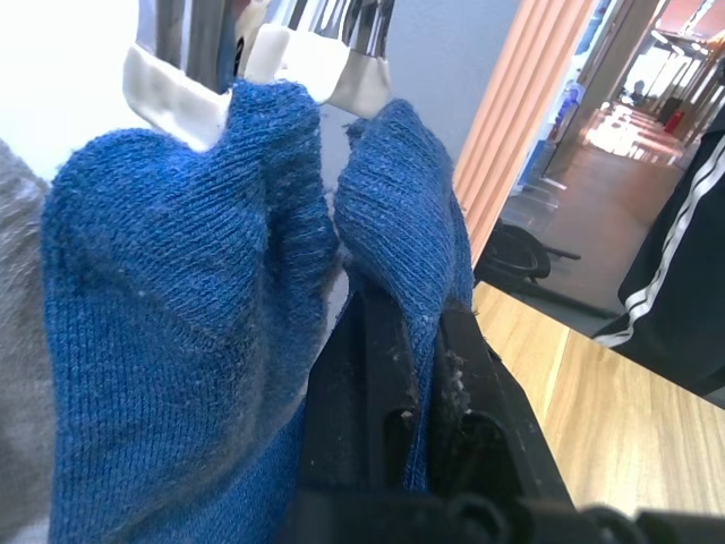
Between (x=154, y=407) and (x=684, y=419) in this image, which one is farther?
(x=684, y=419)

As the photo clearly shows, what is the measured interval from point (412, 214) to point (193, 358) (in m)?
0.04

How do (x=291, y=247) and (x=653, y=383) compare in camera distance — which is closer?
(x=291, y=247)

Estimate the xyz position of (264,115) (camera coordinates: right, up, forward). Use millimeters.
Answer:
(-15, 24, 68)

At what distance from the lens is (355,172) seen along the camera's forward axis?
0.07 metres

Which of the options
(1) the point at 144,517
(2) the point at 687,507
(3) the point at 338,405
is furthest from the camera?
(2) the point at 687,507

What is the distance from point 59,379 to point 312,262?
45mm

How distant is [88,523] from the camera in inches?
3.16

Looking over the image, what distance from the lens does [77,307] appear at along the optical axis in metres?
0.07

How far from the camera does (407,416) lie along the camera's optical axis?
61 millimetres

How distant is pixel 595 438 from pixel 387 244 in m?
0.36

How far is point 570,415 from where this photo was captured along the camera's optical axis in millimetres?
369

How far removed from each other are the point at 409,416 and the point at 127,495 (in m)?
0.06

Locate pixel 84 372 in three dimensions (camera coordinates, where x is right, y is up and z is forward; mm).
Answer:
(-45, -16, 71)

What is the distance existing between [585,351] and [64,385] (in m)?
0.46

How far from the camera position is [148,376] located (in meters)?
0.07

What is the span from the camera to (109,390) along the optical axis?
73mm

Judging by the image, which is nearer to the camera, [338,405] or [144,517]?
[338,405]

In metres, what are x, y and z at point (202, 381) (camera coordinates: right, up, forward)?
(-0.026, -0.018, 0.073)

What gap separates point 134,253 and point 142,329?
0.01m

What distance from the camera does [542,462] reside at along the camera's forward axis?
0.06 meters

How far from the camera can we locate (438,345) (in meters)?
0.07

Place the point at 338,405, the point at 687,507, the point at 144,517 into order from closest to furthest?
1. the point at 338,405
2. the point at 144,517
3. the point at 687,507
